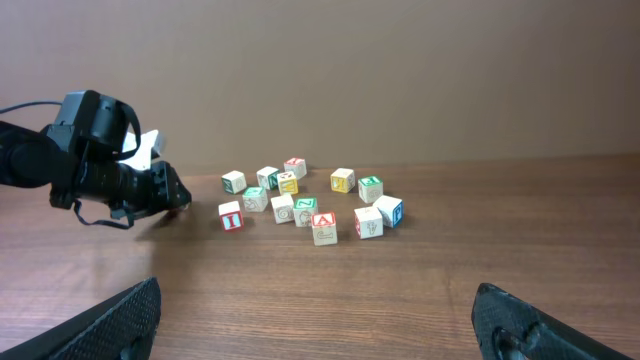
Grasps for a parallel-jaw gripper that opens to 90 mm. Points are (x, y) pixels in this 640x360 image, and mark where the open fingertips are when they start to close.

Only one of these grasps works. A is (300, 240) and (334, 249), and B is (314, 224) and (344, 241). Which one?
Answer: B

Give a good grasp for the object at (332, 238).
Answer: [[306, 236], [344, 232]]

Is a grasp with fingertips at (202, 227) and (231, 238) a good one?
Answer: No

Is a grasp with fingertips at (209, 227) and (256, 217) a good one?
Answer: Yes

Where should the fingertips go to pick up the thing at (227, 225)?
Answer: [[216, 225], [249, 217]]

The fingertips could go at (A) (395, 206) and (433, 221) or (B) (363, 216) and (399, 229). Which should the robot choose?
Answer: B

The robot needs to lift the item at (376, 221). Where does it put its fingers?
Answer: [[354, 234], [404, 213]]

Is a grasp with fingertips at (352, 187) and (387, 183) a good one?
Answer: No

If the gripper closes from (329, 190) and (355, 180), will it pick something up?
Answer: Yes

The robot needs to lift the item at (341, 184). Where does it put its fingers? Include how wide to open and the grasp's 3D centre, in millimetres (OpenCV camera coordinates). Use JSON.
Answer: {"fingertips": [[326, 186], [360, 183]], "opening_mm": 59, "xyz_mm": [45, 10, 554]}

